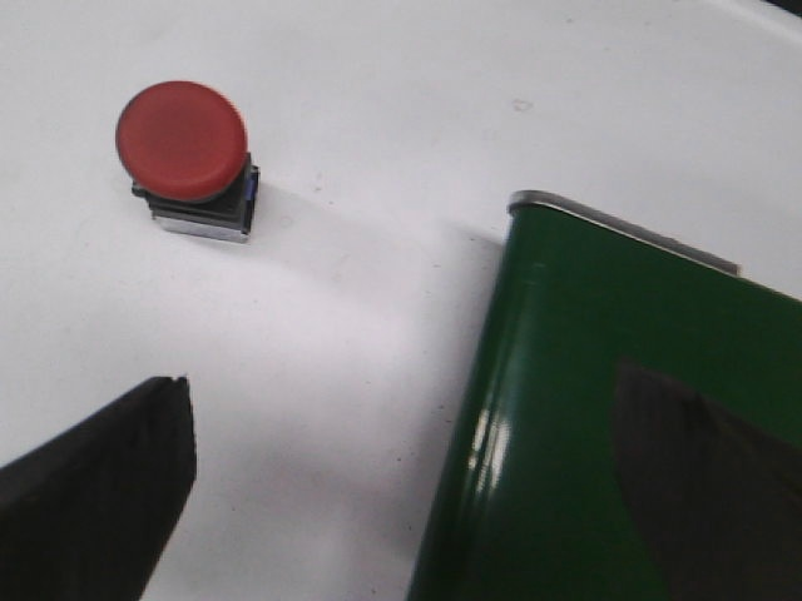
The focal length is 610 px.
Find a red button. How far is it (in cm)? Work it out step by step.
Pixel: (182, 140)
Edges: (181, 82), (181, 199)
Size in pixels = 199 − 82 = 117 px
Real size ≈ 3.7 cm
Depth = focal length × real size / size in pixels = 610 × 3.7 / 117 = 19.3 cm
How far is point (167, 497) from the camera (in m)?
0.101
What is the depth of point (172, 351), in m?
0.245
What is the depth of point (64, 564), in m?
0.074
